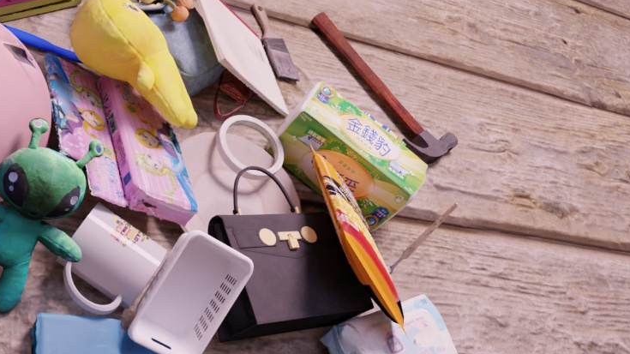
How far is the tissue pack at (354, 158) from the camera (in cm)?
108.4
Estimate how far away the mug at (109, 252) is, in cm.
81.9
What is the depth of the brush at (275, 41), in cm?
119.8
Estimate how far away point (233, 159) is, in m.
1.004
